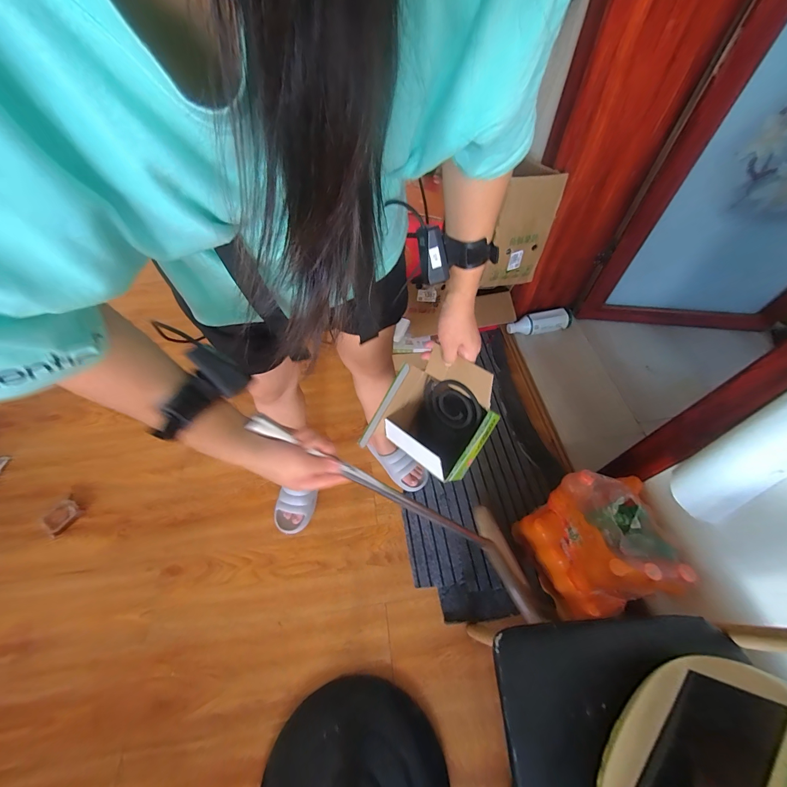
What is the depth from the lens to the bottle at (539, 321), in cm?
131.6
